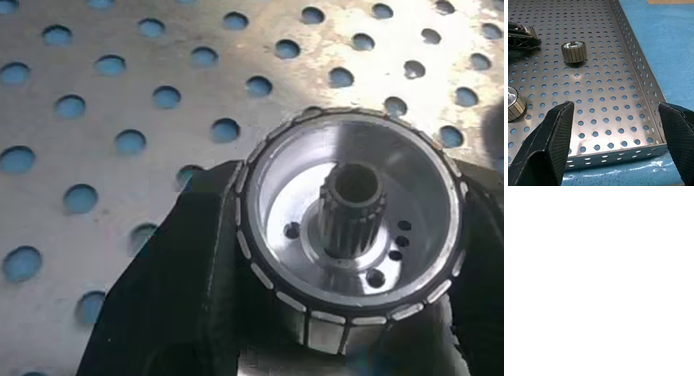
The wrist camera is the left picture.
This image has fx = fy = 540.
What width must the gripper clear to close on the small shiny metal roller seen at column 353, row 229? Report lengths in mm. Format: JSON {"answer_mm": 39}
